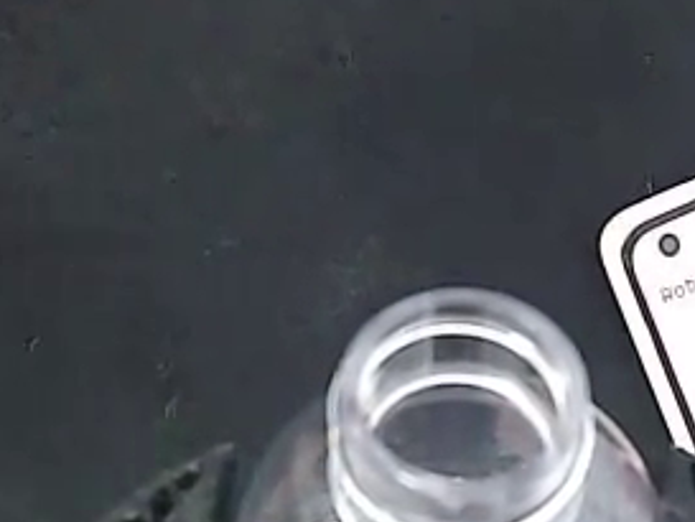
- Find the depth of the spot at pixel (x=622, y=189). In cm, please.
- Roughly 24.8 cm.
- For this image, determine the depth of the spot at pixel (x=199, y=375). In cm, please.
- Roughly 22.9 cm.
- Depth estimate for the spot at pixel (x=176, y=360), please. In cm, please.
- Roughly 22.9 cm.
- How far does the camera sit from the spot at pixel (x=693, y=143) (cm)?
- Roughly 25.2 cm.
